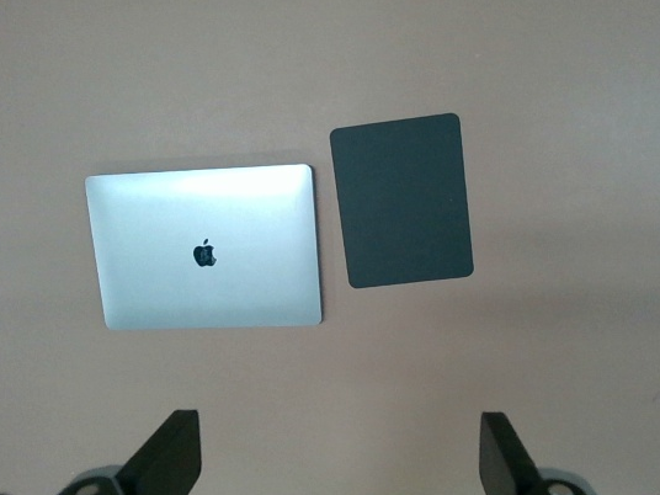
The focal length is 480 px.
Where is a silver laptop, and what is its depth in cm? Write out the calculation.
Location: (208, 248)
Endpoints: (95, 256), (316, 244)
Apparent size = √((316 − 95)² + (256 − 244)²) = 221 px
Physical size ≈ 30.7 cm
Depth = focal length × physical size / apparent size = 480 × 30.7 / 221 = 66.7 cm
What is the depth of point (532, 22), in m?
0.571
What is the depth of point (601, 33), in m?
0.568
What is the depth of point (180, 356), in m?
0.669
